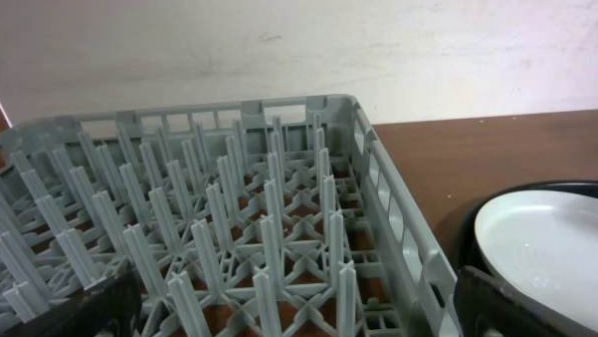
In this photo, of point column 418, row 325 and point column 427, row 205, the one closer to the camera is point column 418, row 325.
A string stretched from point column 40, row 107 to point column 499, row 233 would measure 0.75 metres.
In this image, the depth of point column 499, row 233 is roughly 0.34 metres.
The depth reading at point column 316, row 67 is 0.56 metres.
